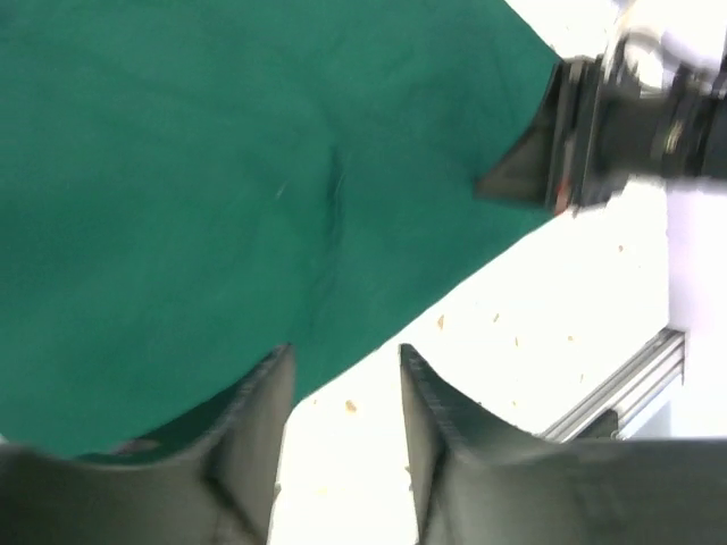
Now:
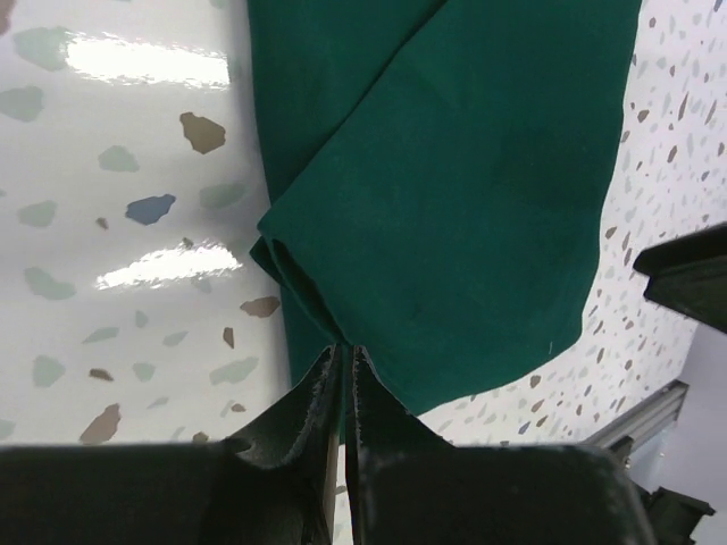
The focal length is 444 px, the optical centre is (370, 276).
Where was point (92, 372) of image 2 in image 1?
out of view
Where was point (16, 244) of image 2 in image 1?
out of view
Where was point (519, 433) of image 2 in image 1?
hidden
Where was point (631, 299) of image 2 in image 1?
[531, 276]
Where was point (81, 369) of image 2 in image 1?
out of view
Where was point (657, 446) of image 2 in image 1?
[667, 405]
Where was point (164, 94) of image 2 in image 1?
out of view
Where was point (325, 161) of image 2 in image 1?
out of view
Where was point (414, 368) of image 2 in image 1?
hidden
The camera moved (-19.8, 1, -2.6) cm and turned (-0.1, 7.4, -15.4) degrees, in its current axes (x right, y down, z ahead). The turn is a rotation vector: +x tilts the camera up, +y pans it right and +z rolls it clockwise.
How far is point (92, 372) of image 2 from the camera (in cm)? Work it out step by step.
Match in image 1: out of view, so can't triangulate
Depth by eye ≈ 19.0 cm
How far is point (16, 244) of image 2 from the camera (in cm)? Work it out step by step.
Match in image 1: out of view, so can't triangulate
Depth by eye ≈ 16.0 cm
